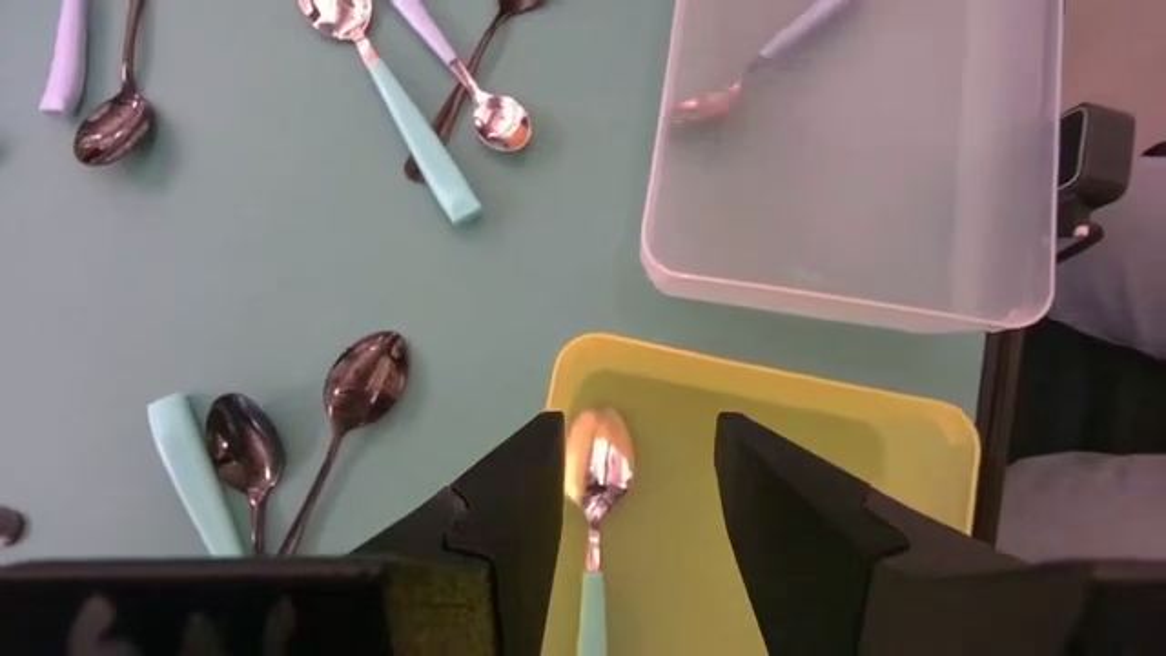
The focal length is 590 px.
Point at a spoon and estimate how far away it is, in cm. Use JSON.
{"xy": [245, 447], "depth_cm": 29.9}
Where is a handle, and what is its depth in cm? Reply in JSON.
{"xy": [450, 190], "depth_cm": 32.0}
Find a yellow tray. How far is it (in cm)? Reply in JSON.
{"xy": [897, 438], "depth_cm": 30.5}
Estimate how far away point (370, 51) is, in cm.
34.1
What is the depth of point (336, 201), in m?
0.33
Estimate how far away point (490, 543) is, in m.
0.06
